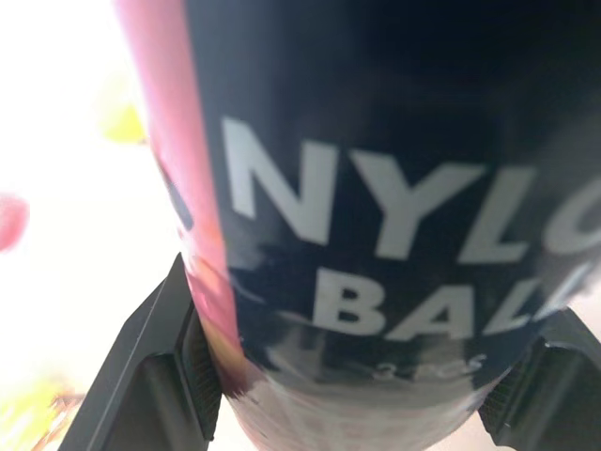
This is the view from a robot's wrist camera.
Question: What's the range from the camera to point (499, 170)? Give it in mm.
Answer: Roughly 50 mm from the viewpoint.

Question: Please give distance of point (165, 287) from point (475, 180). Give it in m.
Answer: ~0.056 m

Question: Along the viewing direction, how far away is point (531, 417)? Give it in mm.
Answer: Depth: 65 mm.

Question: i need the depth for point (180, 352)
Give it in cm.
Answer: 6.1 cm or so.

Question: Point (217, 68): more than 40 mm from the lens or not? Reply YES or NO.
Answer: YES

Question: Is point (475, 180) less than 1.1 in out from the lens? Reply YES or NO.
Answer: NO

